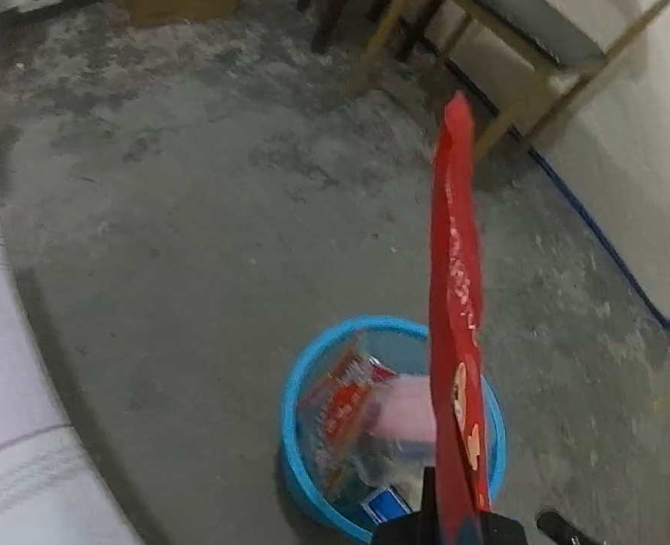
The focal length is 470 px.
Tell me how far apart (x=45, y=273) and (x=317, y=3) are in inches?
46.24

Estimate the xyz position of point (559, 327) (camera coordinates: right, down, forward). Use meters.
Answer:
(0.479, 0.107, 0.910)

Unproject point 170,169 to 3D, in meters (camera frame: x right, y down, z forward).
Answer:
(-0.307, -0.197, 0.813)

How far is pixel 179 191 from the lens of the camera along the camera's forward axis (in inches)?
31.23

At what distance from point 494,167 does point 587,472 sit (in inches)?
30.68

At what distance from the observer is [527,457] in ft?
2.327

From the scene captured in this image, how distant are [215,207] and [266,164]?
150 mm

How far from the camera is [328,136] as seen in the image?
99.0 centimetres

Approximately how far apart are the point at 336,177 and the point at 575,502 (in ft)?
2.553

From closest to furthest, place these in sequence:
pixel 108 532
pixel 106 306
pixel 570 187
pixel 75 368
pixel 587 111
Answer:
pixel 108 532, pixel 75 368, pixel 106 306, pixel 587 111, pixel 570 187

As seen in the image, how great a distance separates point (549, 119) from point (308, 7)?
815mm

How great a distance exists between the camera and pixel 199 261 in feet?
2.394

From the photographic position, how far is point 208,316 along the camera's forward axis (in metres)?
0.683

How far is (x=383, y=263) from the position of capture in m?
0.845

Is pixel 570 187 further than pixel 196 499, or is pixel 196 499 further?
pixel 570 187

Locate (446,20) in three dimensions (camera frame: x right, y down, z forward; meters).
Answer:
(0.278, -0.763, 1.219)

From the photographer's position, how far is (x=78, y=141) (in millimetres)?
789

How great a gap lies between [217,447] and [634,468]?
0.833m

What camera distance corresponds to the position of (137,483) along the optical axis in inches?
20.58

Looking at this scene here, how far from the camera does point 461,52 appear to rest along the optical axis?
129.7 cm

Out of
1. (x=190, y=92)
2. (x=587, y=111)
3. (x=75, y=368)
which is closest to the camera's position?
(x=75, y=368)

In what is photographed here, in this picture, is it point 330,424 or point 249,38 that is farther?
point 249,38

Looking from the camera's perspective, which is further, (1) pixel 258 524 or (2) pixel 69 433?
(1) pixel 258 524
